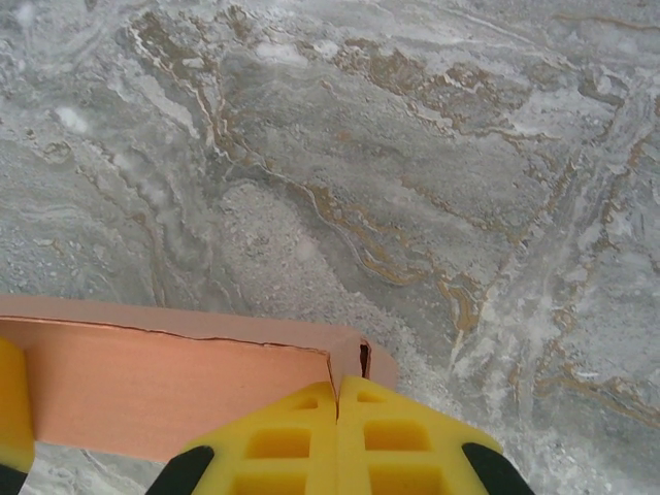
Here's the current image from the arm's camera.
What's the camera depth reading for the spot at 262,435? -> about 7 centimetres
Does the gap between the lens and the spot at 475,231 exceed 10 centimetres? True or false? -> true
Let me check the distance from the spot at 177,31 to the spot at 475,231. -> about 25 centimetres
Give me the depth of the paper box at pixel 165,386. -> about 13 centimetres
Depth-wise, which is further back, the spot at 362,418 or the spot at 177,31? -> the spot at 177,31
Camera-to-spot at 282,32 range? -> about 27 centimetres
